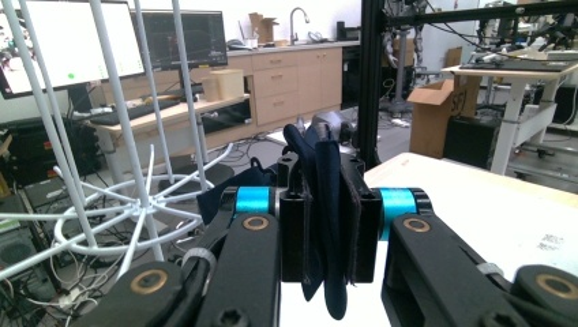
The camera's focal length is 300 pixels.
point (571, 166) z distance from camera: 202cm
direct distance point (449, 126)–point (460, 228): 189cm
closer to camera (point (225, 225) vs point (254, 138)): point (225, 225)
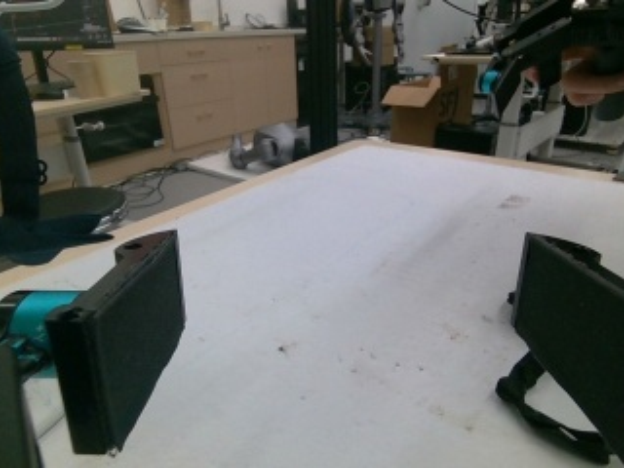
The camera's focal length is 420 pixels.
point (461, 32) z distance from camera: 526cm
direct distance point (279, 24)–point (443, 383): 397cm
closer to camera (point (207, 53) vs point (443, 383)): point (443, 383)
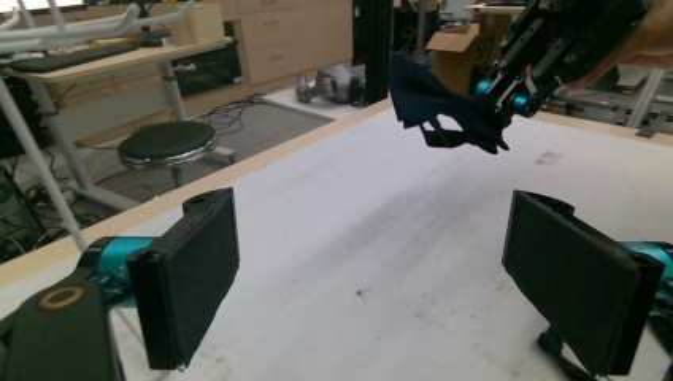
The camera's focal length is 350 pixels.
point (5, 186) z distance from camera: 125cm
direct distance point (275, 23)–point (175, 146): 215cm
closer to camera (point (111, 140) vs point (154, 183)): point (154, 183)
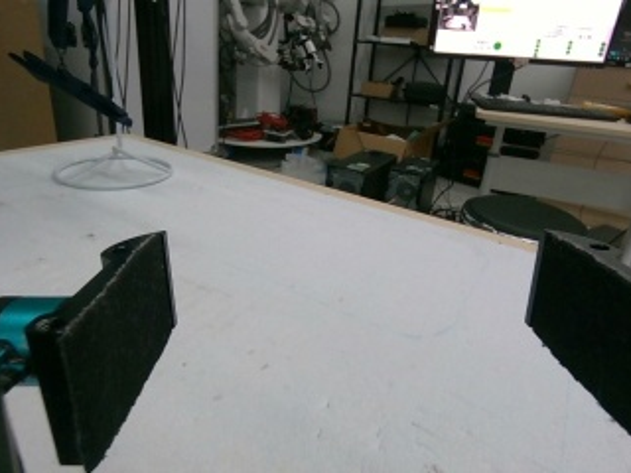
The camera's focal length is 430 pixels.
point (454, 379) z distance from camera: 24cm
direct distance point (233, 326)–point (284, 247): 12cm
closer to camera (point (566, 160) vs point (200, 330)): point (200, 330)
